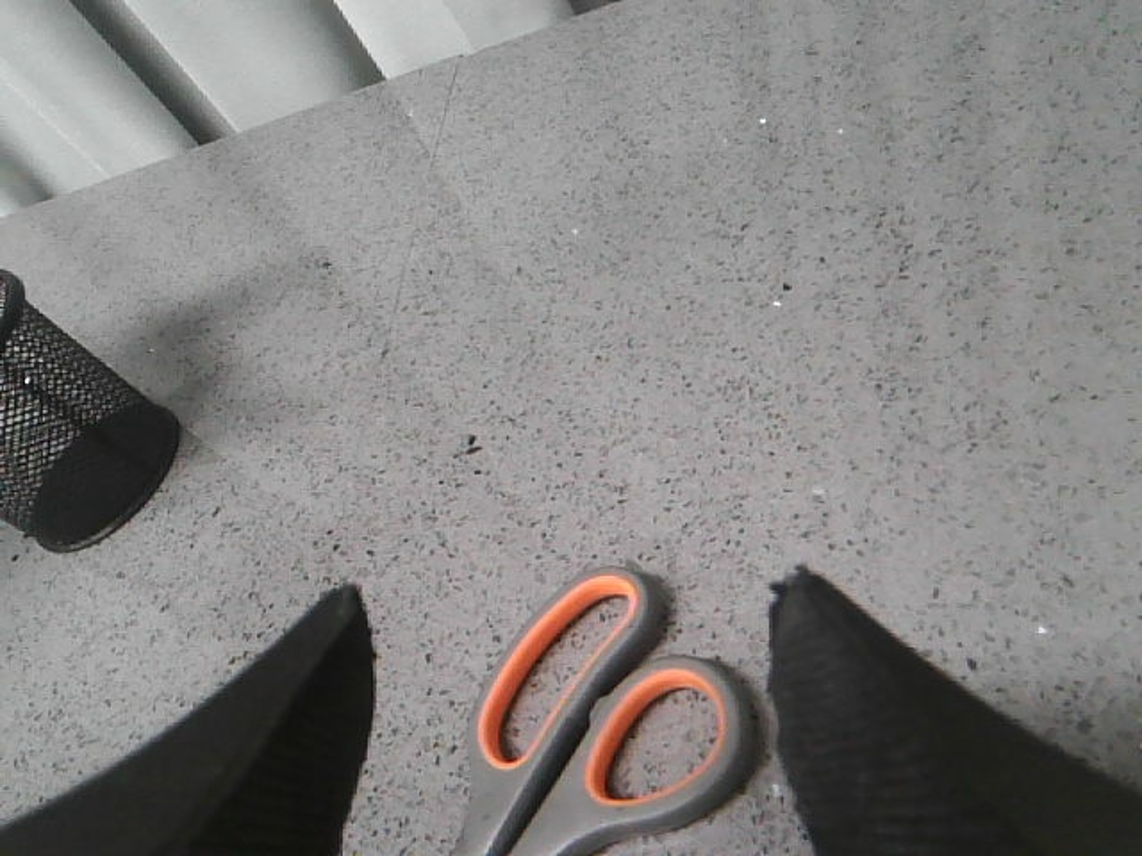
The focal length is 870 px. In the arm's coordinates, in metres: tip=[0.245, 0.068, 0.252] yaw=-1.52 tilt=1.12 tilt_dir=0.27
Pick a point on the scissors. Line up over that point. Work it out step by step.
Scissors: at (545, 801)
Going straight down, the gripper lands: below the picture
Offset right in the picture ≈ -0.069 m
Offset up in the picture ≈ 0.024 m
Picture right, in the arm's axes = (cos(yaw), sin(yaw)) = (cos(-1.52), sin(-1.52)) = (0.051, -0.999)
Picture up, in the arm's axes = (-sin(yaw), cos(yaw)) = (0.999, 0.051)
Move = offset right × picture right + offset up × picture up = -0.069 × (0.051, -0.999) + 0.024 × (0.999, 0.051) = (0.020, 0.070) m
Goal = tip + move = (0.245, 0.068) + (0.020, 0.070) = (0.265, 0.138) m
Length of the move = √(0.020² + 0.070²) = 0.073 m
Lined up already (within 0.02 m)? 0.073 ≥ 0.02, so no
